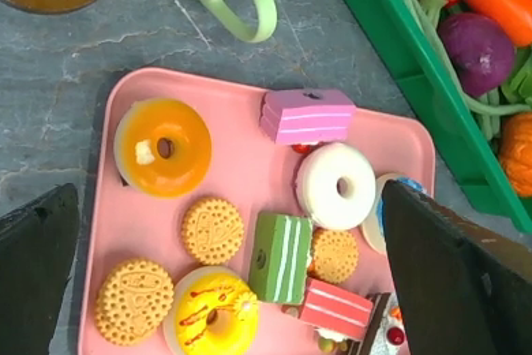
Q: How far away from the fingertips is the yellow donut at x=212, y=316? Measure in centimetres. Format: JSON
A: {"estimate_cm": 25.7}
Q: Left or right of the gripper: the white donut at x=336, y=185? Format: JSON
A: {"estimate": "right"}
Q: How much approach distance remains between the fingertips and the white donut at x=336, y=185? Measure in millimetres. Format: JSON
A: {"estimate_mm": 166}
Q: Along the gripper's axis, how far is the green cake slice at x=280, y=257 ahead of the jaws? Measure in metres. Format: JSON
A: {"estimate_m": 0.102}
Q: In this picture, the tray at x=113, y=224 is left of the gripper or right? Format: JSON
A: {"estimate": "left"}
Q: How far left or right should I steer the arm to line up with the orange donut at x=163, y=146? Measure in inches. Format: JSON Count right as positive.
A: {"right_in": -1.9}
